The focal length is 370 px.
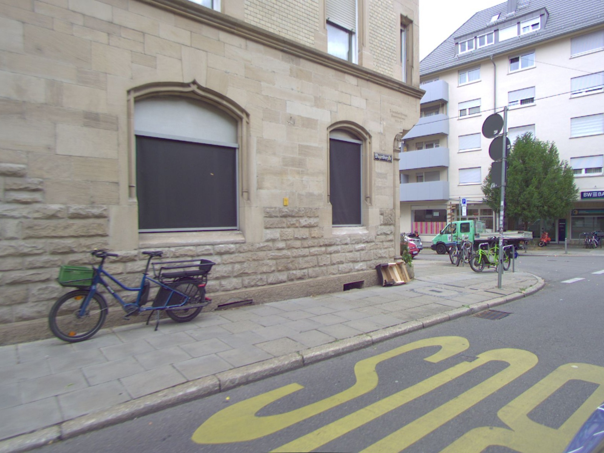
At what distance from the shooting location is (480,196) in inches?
1265

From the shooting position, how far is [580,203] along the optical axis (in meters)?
29.9

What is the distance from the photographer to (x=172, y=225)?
607 cm

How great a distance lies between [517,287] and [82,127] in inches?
358

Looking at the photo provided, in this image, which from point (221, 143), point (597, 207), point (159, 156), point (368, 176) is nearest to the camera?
point (159, 156)

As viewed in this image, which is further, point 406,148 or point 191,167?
point 406,148

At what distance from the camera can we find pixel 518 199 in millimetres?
25541

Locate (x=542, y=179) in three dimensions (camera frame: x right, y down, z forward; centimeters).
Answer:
(1633, -310, 2509)

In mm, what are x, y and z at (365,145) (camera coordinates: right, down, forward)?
(1522, -1855, 8886)

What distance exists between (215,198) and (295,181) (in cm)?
165

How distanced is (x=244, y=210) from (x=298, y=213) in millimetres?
1175

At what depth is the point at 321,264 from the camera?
7818 millimetres

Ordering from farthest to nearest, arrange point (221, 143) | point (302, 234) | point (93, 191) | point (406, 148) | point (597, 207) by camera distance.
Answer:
1. point (406, 148)
2. point (597, 207)
3. point (302, 234)
4. point (221, 143)
5. point (93, 191)

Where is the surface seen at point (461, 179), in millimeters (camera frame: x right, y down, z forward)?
(14289, -4055, 33243)

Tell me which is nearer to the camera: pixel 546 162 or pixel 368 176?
pixel 368 176

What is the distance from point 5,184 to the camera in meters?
4.58

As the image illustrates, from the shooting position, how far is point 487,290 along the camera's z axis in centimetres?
832

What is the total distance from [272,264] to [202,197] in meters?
1.74

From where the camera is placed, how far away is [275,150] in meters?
7.06

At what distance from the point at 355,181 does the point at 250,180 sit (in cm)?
296

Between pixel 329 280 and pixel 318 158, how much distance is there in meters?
2.47

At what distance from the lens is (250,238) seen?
6.76 meters

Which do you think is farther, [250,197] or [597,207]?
[597,207]
